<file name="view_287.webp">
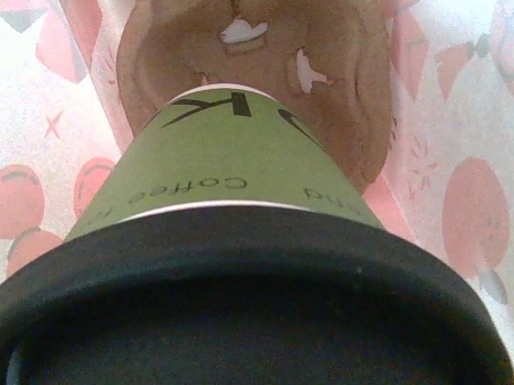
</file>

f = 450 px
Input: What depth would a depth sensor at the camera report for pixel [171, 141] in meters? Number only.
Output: 0.089
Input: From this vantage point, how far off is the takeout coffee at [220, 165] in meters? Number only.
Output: 0.073
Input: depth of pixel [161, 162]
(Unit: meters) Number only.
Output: 0.080
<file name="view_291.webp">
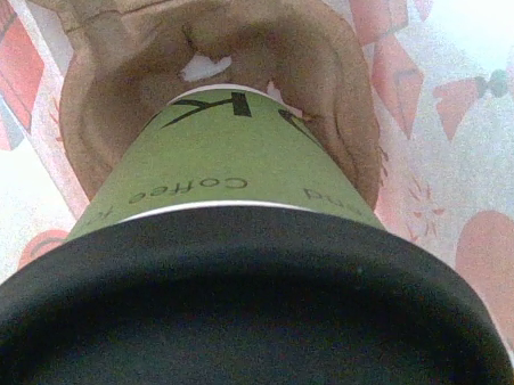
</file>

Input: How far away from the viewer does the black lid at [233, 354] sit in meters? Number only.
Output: 0.048
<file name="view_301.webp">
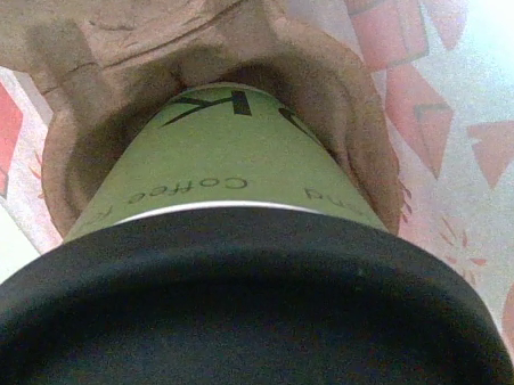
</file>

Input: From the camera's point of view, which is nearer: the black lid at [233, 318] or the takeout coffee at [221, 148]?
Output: black lid
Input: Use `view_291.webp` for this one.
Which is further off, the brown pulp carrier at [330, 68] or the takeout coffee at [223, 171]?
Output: brown pulp carrier
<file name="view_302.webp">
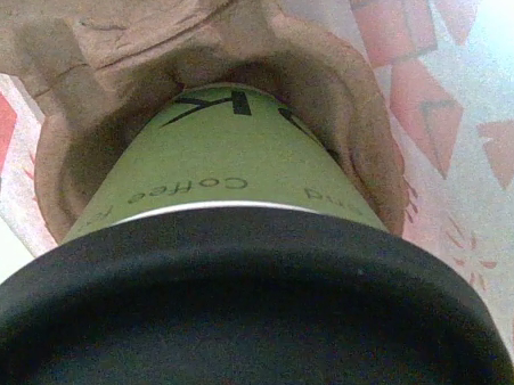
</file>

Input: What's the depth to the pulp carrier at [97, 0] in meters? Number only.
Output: 0.113
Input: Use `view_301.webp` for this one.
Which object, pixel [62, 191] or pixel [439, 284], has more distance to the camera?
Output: pixel [62, 191]
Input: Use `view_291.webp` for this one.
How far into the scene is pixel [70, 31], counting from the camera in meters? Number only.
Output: 0.136
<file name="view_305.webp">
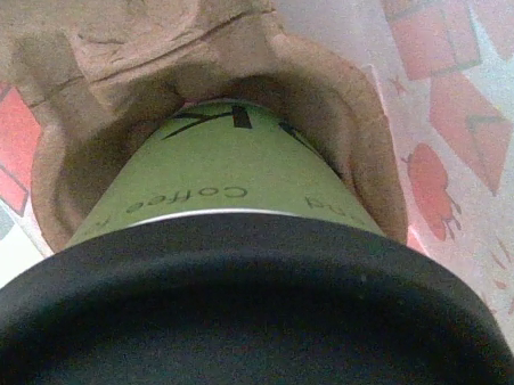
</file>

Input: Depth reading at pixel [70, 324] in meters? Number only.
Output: 0.059
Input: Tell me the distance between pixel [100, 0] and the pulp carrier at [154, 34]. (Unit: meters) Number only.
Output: 0.019
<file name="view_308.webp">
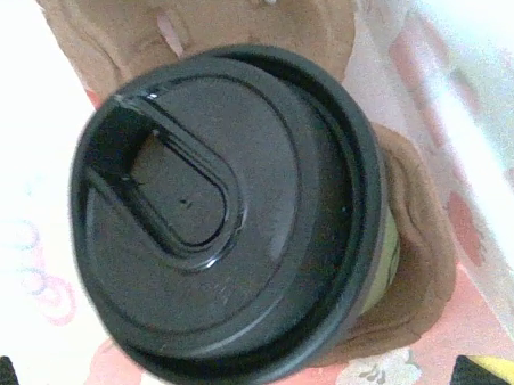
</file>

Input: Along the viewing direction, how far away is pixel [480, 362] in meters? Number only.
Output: 0.085
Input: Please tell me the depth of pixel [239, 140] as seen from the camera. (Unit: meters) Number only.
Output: 0.106
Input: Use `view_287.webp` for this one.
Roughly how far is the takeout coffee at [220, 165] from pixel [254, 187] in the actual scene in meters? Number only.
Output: 0.009
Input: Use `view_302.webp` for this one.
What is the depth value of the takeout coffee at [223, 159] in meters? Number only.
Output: 0.075
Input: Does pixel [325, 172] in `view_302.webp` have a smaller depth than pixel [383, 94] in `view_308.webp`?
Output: yes
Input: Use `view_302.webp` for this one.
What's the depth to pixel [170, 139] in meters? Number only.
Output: 0.090
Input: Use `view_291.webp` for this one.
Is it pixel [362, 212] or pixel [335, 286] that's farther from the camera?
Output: pixel [362, 212]
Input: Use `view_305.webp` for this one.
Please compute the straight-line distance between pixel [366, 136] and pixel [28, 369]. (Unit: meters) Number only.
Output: 0.100
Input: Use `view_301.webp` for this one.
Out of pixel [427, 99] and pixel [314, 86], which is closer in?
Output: pixel [314, 86]
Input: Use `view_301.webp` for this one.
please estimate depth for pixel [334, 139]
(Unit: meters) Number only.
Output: 0.141
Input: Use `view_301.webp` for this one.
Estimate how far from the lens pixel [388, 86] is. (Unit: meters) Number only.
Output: 0.171
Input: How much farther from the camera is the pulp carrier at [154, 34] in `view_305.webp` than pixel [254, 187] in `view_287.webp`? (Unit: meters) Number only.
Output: 0.048
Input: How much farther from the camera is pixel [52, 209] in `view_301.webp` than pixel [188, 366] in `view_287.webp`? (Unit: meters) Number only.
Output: 0.093
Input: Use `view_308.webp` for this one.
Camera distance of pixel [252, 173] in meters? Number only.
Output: 0.104
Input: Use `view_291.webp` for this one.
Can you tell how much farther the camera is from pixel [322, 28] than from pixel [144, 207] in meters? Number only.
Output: 0.076
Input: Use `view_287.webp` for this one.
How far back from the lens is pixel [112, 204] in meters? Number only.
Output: 0.072
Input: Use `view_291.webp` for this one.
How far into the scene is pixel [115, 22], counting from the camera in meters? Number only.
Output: 0.135
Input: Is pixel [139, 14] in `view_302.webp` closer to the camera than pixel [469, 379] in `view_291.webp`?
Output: no
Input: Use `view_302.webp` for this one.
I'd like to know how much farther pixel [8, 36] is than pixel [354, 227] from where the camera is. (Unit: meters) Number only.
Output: 0.048
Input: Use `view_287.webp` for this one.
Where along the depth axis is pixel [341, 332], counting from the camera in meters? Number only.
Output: 0.053
